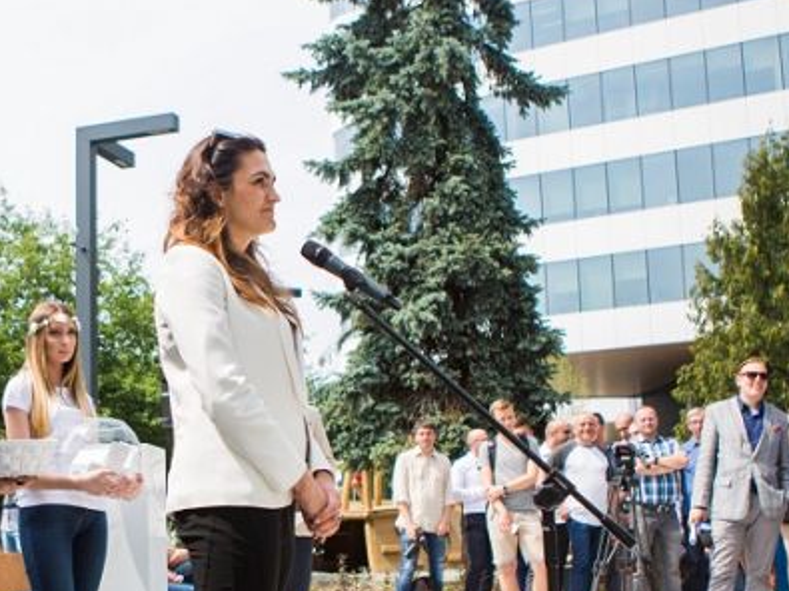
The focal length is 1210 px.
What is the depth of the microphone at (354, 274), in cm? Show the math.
Edge pixels: (303, 243), (394, 308)
True span across the line of sight: about 31.4 cm
Span in the image = sqrt((394 - 303)^2 + (308 - 243)^2) = 112 px
Distance = focal length * true span / span in the image = 1210 * 31.4 / 112 = 339.2 cm
